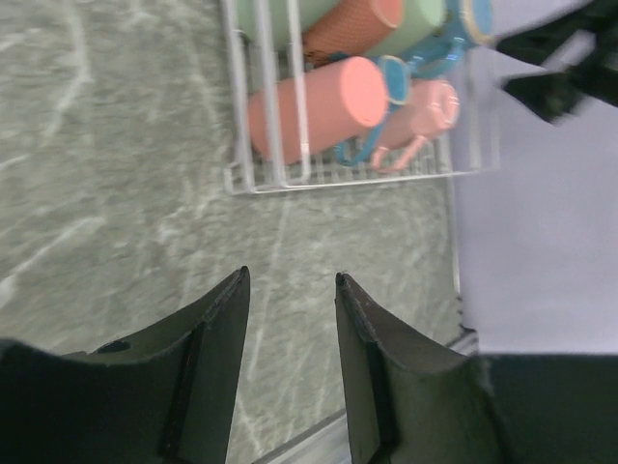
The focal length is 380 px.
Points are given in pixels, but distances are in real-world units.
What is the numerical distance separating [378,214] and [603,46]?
0.335 m

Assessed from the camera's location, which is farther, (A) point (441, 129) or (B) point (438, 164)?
(B) point (438, 164)

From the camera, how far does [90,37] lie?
0.342 meters

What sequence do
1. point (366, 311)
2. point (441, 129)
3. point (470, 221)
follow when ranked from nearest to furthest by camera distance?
point (366, 311) < point (441, 129) < point (470, 221)

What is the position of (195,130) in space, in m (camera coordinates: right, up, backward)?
(-0.121, 0.112, -0.408)

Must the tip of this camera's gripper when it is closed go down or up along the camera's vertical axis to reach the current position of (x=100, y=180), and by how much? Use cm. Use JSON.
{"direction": "up", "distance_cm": 6.8}

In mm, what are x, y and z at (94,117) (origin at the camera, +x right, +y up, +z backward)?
(-196, 107, -344)

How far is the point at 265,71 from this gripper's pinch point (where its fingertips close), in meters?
0.257

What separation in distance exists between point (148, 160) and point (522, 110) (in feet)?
2.163

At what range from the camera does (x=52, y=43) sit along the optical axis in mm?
323

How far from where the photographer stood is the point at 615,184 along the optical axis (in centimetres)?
61.0

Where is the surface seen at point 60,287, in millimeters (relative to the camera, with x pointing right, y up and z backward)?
(-216, -46, -327)

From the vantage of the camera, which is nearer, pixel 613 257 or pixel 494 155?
pixel 613 257

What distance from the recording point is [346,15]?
0.390m

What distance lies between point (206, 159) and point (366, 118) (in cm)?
18.8

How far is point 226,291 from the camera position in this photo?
117 mm

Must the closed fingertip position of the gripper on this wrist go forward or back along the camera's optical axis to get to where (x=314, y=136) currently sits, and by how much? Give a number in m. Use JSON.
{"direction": "forward", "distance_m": 0.197}

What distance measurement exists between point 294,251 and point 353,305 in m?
0.393

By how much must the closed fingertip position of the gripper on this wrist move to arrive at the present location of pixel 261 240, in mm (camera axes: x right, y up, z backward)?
(-51, 11, -314)

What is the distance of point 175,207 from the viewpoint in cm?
39.4

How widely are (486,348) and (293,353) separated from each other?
0.525 meters

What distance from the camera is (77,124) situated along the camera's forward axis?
33.6 cm

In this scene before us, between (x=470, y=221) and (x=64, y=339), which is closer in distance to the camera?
(x=64, y=339)

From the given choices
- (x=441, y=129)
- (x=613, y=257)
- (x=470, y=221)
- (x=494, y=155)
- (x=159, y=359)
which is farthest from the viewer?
(x=470, y=221)

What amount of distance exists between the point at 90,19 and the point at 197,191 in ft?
0.600

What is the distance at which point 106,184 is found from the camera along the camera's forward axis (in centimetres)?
35.1

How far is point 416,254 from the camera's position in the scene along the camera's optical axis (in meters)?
0.682
